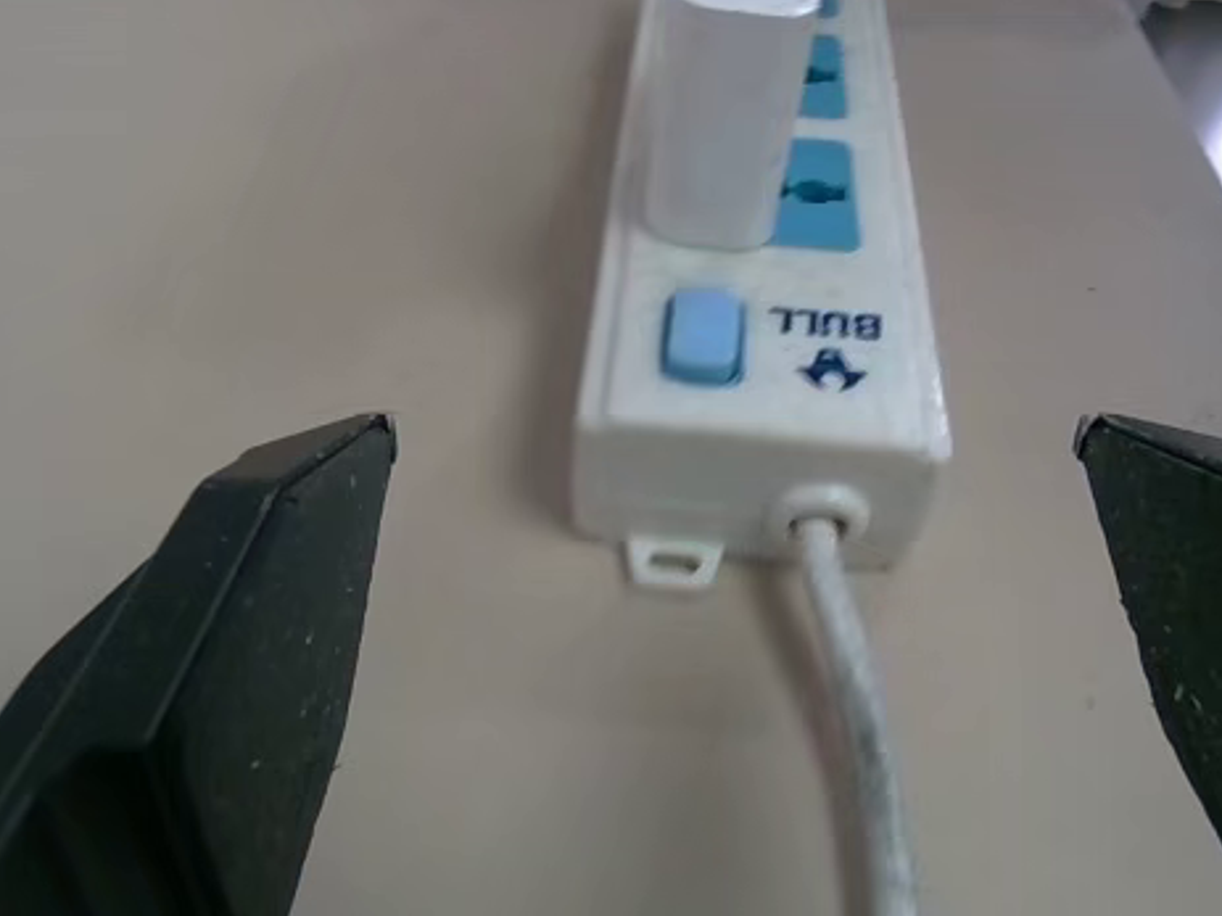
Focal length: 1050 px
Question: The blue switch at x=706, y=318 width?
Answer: 0.011 meters

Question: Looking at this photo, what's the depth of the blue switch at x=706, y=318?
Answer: 0.151 meters

